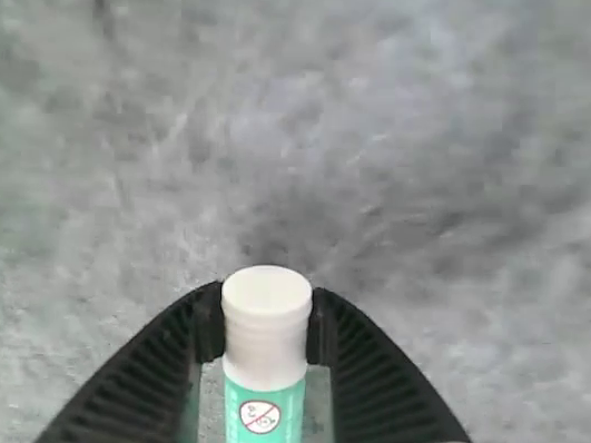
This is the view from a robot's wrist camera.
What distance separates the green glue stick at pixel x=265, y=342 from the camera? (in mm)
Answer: roughly 112 millimetres
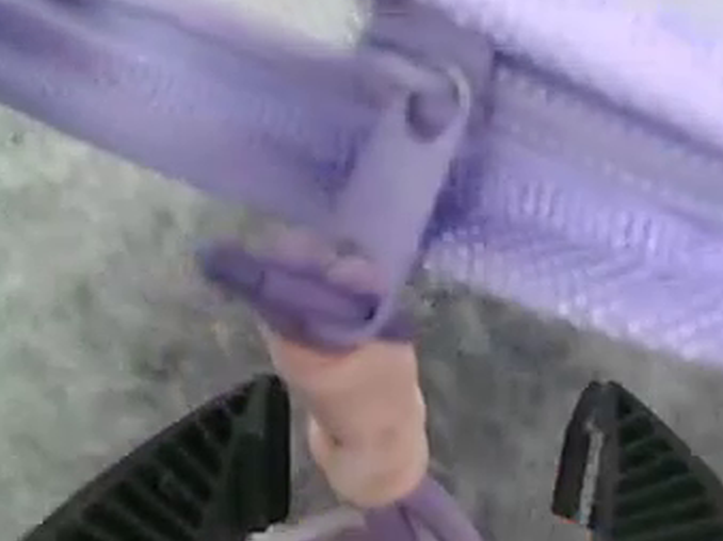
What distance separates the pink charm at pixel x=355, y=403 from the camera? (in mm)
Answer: roughly 116 millimetres
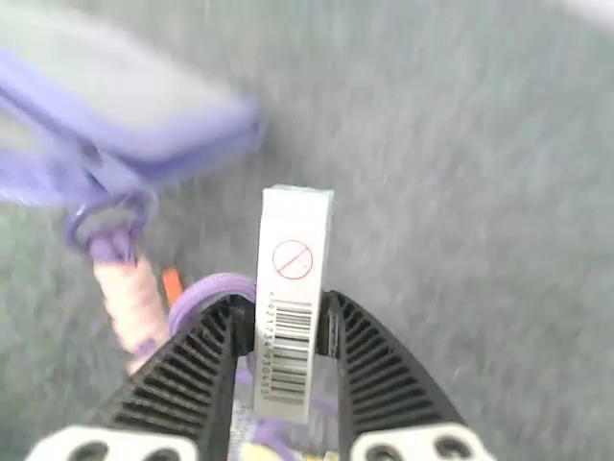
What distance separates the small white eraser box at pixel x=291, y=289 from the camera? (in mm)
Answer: roughly 113 millimetres
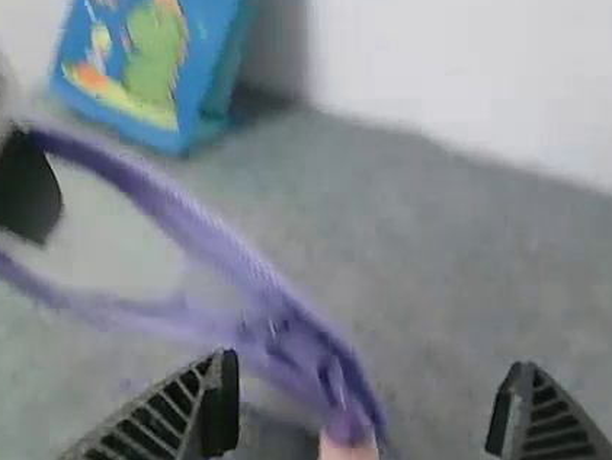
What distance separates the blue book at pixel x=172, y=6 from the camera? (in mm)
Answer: roughly 537 millimetres
